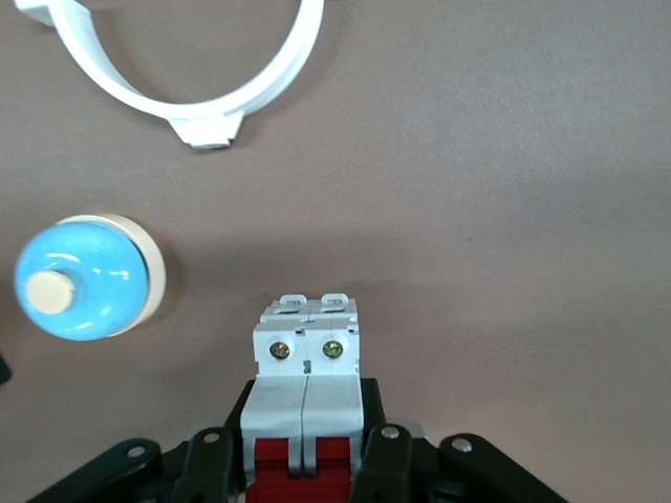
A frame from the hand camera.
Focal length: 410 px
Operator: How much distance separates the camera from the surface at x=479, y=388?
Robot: 213 mm
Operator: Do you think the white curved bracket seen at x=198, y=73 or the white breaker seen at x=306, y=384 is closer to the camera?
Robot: The white breaker
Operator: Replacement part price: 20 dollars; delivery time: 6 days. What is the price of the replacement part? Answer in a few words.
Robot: 20 dollars
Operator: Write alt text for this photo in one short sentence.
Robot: A gripper holds a white and red device above a brownish surface, near a blue knob-like object and a white curved piece.
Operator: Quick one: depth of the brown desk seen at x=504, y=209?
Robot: 199 mm
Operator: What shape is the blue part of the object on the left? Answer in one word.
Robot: Round
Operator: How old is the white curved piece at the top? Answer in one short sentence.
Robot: I can't tell its age from the photo.
